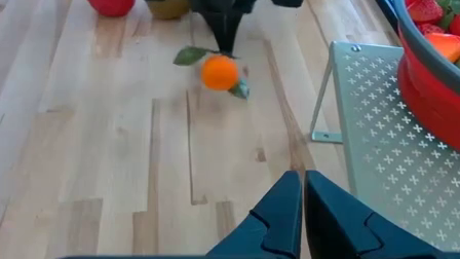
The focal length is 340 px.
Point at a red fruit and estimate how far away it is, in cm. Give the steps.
Location: (426, 11)
Edge pixels: (418, 0), (432, 22)
Size in pixels = sqrt((432 - 418)^2 + (22 - 0)^2) = 26 px
Real size: about 2.0 cm
Depth = focal length * real size / size in pixels = 340 * 2.0 / 26 = 26.2 cm
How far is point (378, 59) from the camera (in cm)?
31.2
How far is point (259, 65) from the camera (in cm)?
48.8
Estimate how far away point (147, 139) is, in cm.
38.9
